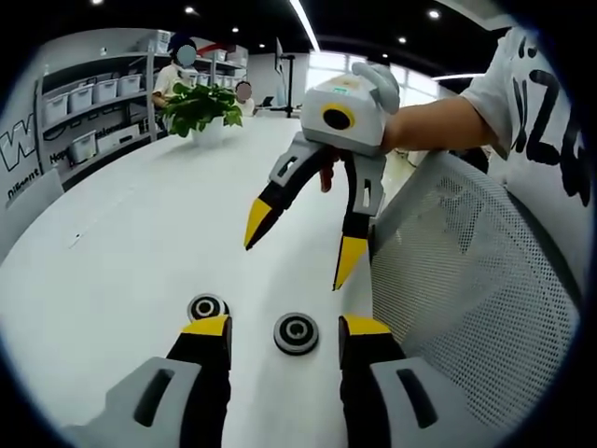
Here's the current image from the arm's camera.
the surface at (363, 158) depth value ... 0.173 m
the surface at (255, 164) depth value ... 0.550 m
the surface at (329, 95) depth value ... 0.120 m
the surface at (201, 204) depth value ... 0.361 m
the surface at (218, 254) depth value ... 0.260 m
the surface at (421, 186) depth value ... 0.251 m
